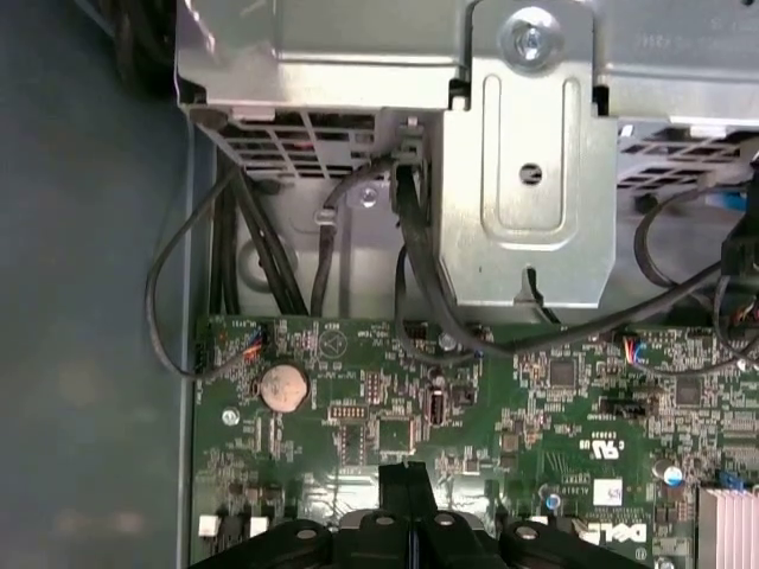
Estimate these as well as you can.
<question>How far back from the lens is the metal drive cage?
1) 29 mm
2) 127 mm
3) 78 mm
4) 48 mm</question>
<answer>2</answer>
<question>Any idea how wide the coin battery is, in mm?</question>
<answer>20 mm</answer>
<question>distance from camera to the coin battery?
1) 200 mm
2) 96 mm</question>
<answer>1</answer>
